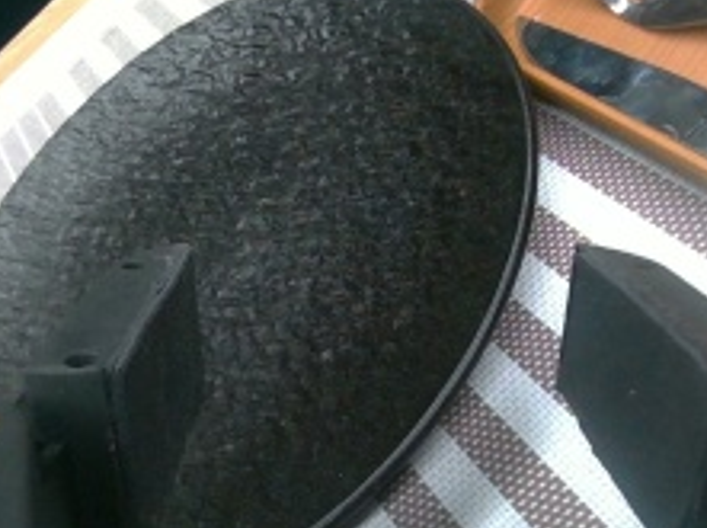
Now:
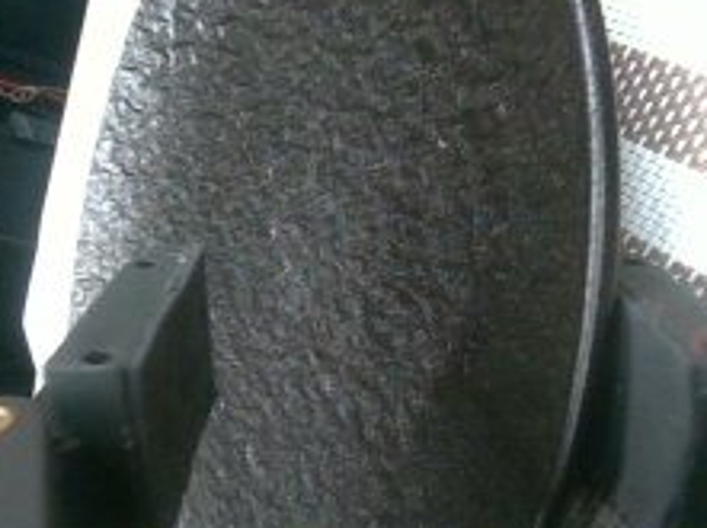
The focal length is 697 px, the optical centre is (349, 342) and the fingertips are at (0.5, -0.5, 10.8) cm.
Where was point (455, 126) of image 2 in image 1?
[424, 195]
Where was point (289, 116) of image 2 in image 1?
[283, 154]
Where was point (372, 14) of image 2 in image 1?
[380, 116]
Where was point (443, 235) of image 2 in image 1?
[395, 252]
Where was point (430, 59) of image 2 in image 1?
[416, 154]
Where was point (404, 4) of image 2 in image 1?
[408, 119]
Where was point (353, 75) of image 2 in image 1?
[350, 145]
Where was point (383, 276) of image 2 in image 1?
[336, 267]
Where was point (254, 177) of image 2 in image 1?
[234, 183]
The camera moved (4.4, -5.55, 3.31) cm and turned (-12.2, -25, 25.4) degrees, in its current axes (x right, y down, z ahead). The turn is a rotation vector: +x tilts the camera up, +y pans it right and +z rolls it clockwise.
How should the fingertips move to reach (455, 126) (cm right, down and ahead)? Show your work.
In image 1: (424, 195)
Lens distortion: small
Without the rotation = (424, 195) rotated by (12.2, 25, -25.4) degrees = (649, -100)
Parallax in y = -100 - 126 = -226 px
Pixels from centre = -100 - 342 = -442 px
Depth = (focal length · move down - pixels from centre · move ahead) / parallax = (697 · (-5.55) - (-442) · 3.31) / (-226) = (-3868.35 - (-1463.02)) / (-226) = -2405.33 / (-226) = 10.6 cm
Right of the camera = (x - centre x) · depth / focal length = (455 - 349) · 10.6 / 697 = 1.6 cm
Down from the camera = (y - centre y) · depth / focal length = (126 - 342) · 10.6 / 697 = -3.3 cm
Offset = (right, down, depth) - fingertips = (1.6, -3.3, 10.6) - (0.5, -0.5, 10.8) = (1.1, -2.8, -0.2) cm
Between the fingers? no
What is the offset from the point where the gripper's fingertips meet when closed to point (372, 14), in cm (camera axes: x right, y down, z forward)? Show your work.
In image 1: (380, 116)
Lens distortion: small
Without the rotation = (380, 116) rotated by (12.2, 25, -25.4) degrees = (557, -155)
Parallax in x = 557 - 372 = 185 px
Pixels from centre = 557 - 349 = 208 px
Depth = (focal length · move right - pixels from centre · move ahead) / parallax = (697 · 4.4 - 208 · 3.31) / 185 = (3066.8 - 688.48) / 185 = 2378.32 / 185 = 12.9 cm
Right of the camera = (x - centre x) · depth / focal length = (372 - 349) · 12.9 / 697 = 0.4 cm
Down from the camera = (y - centre y) · depth / focal length = (14 - 342) · 12.9 / 697 = -6.1 cm
Offset = (right, down, depth) - fingertips = (0.4, -6.1, 12.9) - (0.5, -0.5, 10.8) = (-0.1, -5.6, 2.1) cm
Between the fingers? no
